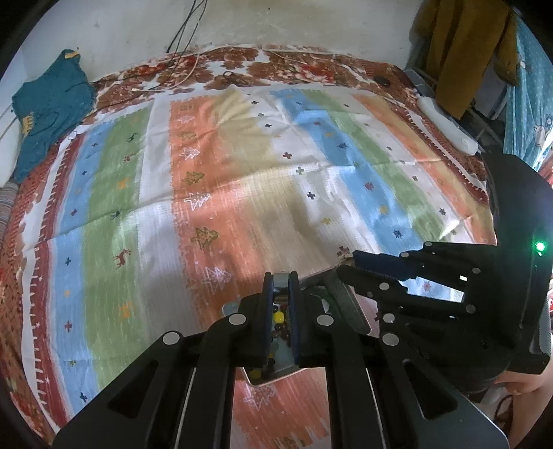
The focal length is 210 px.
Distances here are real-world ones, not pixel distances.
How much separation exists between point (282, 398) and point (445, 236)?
45.7 cm

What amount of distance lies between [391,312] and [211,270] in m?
0.234

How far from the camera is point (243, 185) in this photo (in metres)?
0.348

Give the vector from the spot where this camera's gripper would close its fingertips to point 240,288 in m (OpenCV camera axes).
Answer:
(-0.053, 0.046, 0.142)

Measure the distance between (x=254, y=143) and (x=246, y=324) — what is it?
0.409m

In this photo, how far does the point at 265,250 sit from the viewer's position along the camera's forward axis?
307mm

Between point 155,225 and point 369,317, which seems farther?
point 155,225

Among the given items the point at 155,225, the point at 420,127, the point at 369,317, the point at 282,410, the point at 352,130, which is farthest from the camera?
the point at 420,127

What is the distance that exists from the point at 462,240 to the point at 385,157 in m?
0.299

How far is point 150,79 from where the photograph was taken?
1.754ft

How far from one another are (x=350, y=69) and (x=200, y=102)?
2.457ft

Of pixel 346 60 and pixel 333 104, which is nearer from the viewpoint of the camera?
pixel 333 104

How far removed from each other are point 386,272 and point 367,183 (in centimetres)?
30.7

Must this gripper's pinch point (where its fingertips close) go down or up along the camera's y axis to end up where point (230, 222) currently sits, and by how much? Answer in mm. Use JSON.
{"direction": "up", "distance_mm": 43}

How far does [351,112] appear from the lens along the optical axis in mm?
589

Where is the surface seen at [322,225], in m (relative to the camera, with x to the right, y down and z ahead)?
(0.068, -0.004, 0.339)

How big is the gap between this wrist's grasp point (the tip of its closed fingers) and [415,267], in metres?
0.104

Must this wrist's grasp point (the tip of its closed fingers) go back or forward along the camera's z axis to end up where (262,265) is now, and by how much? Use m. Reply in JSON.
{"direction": "forward", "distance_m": 0.164}

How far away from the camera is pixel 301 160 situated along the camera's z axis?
1.353ft

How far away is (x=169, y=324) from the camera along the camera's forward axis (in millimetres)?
220

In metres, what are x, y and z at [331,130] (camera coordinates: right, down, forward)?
(0.133, -0.252, 0.496)

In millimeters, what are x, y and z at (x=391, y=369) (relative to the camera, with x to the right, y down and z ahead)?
(34, 44, 48)

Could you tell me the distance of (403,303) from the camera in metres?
0.105

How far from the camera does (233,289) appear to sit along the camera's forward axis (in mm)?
270

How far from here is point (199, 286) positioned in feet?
0.845

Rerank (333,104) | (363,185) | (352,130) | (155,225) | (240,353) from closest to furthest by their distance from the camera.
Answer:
(240,353) → (155,225) → (363,185) → (352,130) → (333,104)

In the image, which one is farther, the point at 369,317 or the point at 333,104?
the point at 333,104
